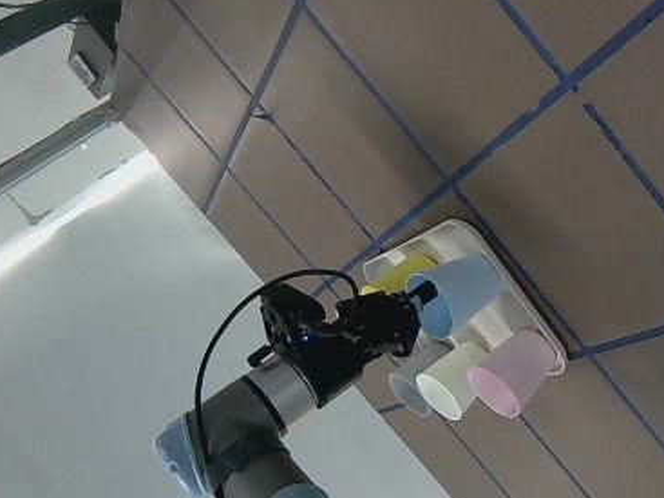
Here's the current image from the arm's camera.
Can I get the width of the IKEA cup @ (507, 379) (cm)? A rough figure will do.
approx. 6 cm
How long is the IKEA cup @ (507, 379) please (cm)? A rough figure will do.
approx. 10 cm
